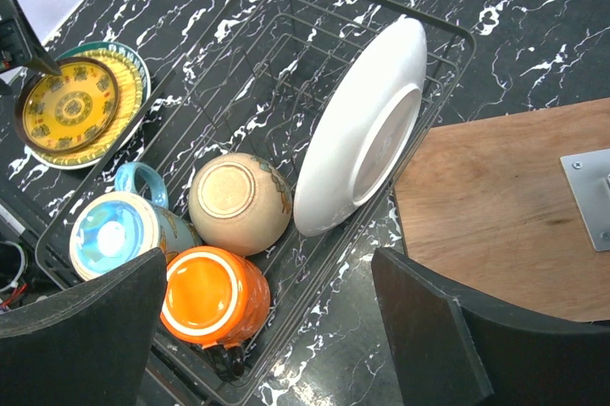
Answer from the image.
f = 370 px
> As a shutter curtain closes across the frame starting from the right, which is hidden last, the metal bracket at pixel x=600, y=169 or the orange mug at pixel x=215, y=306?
the orange mug
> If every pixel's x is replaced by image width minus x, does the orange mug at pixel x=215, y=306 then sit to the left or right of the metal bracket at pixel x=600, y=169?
right
